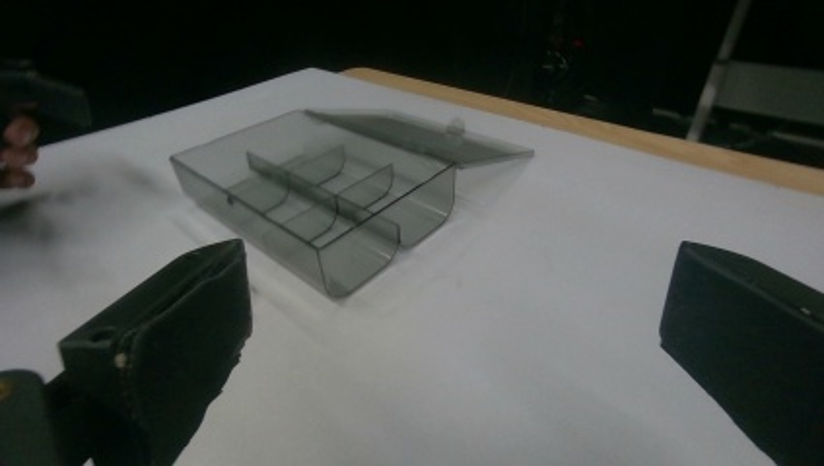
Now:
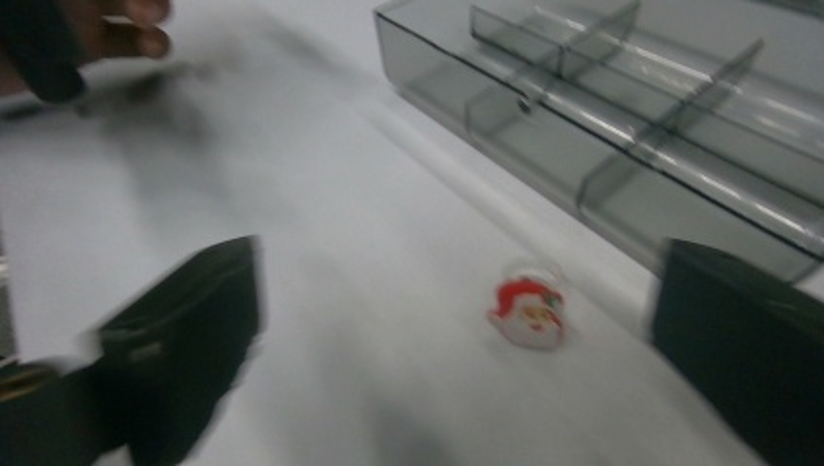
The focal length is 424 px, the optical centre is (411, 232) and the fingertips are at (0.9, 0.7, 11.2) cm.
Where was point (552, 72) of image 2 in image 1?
[291, 188]
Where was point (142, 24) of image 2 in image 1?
[13, 167]
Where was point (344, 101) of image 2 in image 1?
[159, 210]
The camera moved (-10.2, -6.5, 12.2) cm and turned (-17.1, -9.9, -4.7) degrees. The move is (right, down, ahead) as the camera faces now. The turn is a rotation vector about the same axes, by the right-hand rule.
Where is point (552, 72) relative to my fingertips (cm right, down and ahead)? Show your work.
Match in image 1: (291, 188)
Lens distortion: small
With the camera's turn undone = (291, 188) rotated by (17.1, 9.9, 4.7) degrees = (371, 48)
Disparity in x = 371 - 552 = -181 px
Pixels from centre = 371 - 411 = -40 px
Depth = (focal length * move right - pixels from centre * move ahead) / disparity = (424 * (-10.2) - (-40) * 12.2) / (-181) = (-4324.8 - (-488)) / (-181) = -3836.8 / (-181) = 21.2 cm
Right of the camera = (x - centre x) * depth / focal length = (552 - 411) * 21.2 / 424 = 7.0 cm
Down from the camera = (y - centre y) * depth / focal length = (72 - 232) * 21.2 / 424 = -8.0 cm
Offset = (right, down, depth) - fingertips = (7.0, -8.0, 21.2) - (0.9, 0.7, 11.2) = (6.1, -8.7, 10.0) cm
Would the fingertips close on that exact spot? no
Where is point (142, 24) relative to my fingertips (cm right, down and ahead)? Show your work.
Match in image 1: (13, 167)
Lens distortion: small, but the point shifts too little to triangulate reliably
Estimated depth ≈ 20.2 cm
Right of the camera ≈ -12.9 cm
Down from the camera ≈ -10.1 cm
Offset = (right, down, depth) - fingertips = (-12.9, -10.1, 20.2) - (0.9, 0.7, 11.2) = (-13.8, -10.8, 9.0) cm
Would the fingertips close on that exact spot? no
